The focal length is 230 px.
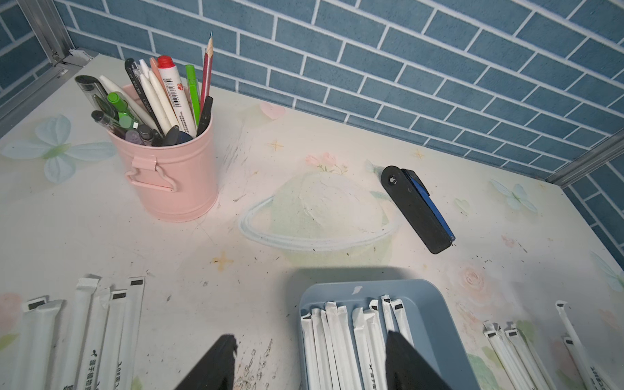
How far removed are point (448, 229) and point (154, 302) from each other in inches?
15.98

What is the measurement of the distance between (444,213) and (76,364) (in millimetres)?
533

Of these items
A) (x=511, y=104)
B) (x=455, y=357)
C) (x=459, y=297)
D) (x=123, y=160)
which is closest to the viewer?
(x=123, y=160)

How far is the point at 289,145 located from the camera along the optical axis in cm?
42.7

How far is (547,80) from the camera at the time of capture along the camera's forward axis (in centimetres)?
48.3

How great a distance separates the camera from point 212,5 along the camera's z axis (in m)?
0.401

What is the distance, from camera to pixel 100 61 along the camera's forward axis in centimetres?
41.4

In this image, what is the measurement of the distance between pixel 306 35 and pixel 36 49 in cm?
46.5

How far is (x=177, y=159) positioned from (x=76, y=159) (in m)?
0.195

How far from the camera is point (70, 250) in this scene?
0.768 ft

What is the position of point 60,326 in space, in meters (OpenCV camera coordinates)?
(-0.226, 0.111, 0.198)

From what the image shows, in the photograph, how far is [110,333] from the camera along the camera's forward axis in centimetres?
20.5

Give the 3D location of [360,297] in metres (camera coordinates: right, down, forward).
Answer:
(0.061, 0.123, 0.287)

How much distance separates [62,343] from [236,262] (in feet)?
0.519

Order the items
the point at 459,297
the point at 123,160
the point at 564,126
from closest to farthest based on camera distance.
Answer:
the point at 123,160
the point at 459,297
the point at 564,126

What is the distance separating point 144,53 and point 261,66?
0.742 ft

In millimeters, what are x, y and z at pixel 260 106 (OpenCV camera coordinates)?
(-104, -164, 466)

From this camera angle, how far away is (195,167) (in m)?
0.236

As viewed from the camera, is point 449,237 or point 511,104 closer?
point 449,237

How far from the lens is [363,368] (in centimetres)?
24.3

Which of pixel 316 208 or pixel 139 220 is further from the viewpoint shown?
pixel 316 208

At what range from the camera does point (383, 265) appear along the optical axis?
1.094ft

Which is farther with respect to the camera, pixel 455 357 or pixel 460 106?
pixel 460 106
